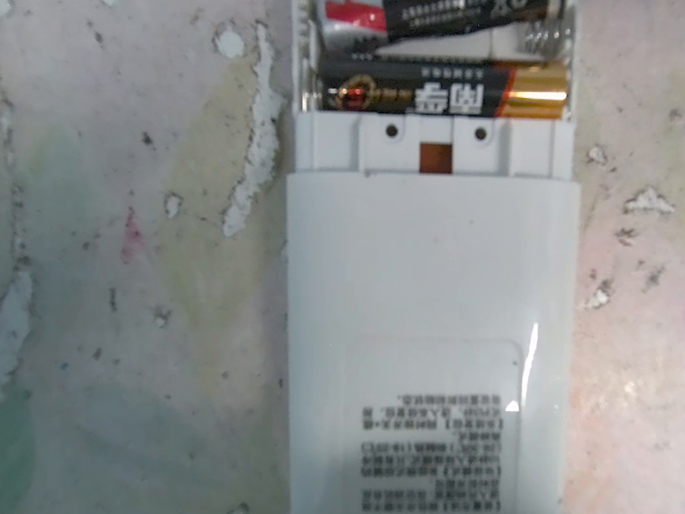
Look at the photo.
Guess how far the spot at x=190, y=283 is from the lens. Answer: Approximately 99 mm.
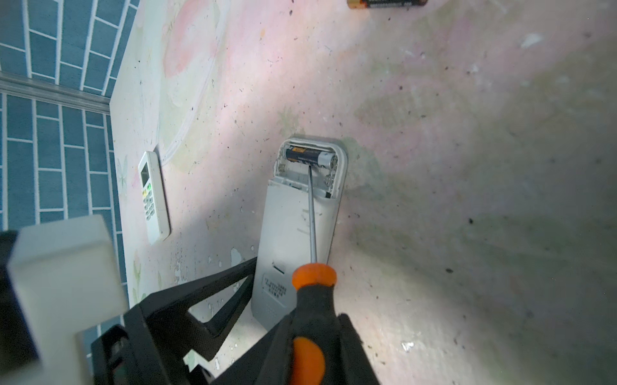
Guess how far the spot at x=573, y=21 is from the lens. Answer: Approximately 77 mm.
